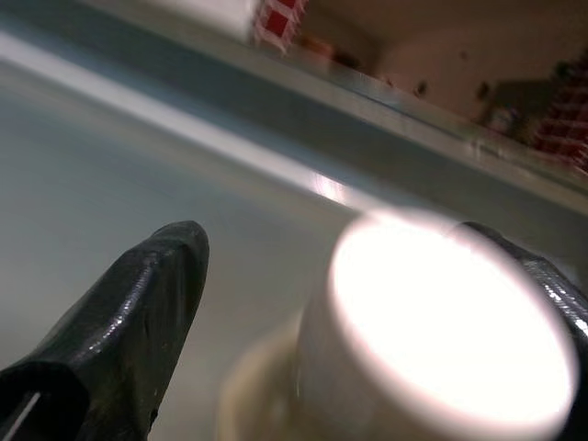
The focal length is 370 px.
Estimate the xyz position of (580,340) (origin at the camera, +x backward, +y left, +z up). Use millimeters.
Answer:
(-59, -46, -20)

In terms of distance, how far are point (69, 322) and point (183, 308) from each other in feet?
0.09

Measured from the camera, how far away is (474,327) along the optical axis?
0.07 meters

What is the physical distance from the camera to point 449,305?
2.73 inches

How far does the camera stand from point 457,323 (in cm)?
6.6

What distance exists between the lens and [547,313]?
0.07m

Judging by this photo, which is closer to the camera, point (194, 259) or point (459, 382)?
point (459, 382)

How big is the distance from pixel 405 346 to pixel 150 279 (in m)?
0.05

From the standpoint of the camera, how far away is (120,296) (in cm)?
6.3

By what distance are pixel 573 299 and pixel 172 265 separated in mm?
75

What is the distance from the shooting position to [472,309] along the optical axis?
0.07 meters

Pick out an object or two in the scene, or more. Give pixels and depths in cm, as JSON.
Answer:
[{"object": "white bottle", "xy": [440, 331], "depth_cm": 6.5}]

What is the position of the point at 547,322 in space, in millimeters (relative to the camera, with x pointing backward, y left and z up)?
(-64, -44, -19)

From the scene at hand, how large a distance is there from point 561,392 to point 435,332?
0.02 metres

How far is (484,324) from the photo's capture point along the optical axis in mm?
66

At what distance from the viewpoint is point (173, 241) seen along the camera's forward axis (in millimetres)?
81
